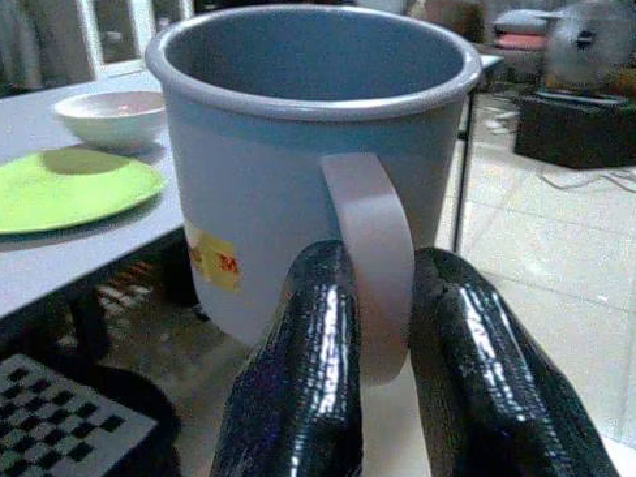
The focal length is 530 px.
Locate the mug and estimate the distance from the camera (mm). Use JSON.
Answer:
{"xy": [312, 166], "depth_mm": 109}

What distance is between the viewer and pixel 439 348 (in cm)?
7.0

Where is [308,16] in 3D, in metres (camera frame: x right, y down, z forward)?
(-0.003, -0.069, 0.162)

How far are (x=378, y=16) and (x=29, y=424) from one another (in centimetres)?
85.7

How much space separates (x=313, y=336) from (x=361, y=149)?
5.0 centimetres

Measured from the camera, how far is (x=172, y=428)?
861 millimetres

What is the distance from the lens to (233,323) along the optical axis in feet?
0.480

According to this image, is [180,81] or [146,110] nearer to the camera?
[180,81]

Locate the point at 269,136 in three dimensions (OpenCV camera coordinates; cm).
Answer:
(-1.0, -2.1, 10.8)

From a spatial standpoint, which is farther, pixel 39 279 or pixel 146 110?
pixel 146 110

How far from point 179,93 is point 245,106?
0.019 m

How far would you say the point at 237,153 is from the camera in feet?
0.373

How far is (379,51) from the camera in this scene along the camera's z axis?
162 mm

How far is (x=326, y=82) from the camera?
0.564ft

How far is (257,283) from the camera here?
133mm

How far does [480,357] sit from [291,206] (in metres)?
0.062

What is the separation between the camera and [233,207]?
124 mm
